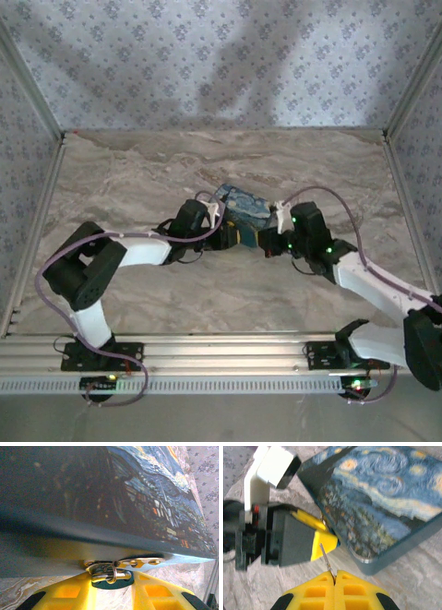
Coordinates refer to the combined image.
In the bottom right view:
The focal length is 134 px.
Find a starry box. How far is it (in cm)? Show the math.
Pixel: (377, 497)
Edges: (328, 525), (432, 456)
Apparent size = sqrt((432 - 328)^2 + (525 - 456)^2) = 125 px
Actual size ≈ 13.1 cm
Distance = focal length * actual size / apparent size = 134 * 13.1 / 125 = 14.0 cm
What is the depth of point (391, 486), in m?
0.144
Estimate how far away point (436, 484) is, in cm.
12.5
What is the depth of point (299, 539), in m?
0.138
